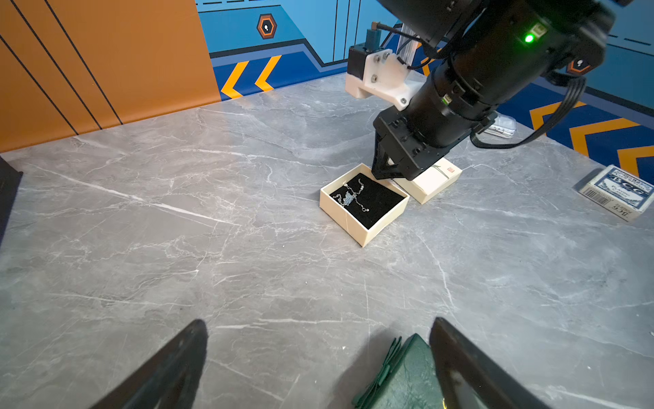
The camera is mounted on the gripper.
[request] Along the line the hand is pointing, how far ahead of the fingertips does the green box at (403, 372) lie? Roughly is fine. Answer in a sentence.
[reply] Along the tool axis, the green box at (403, 372) sits beyond the tool tip by 4 cm.
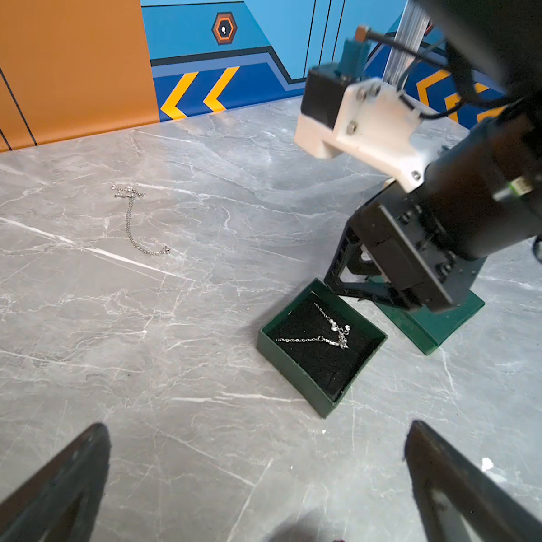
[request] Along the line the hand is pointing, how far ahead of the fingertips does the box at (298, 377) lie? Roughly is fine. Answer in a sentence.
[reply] Along the tool axis, the box at (298, 377) sits beyond the tool tip by 12 cm.
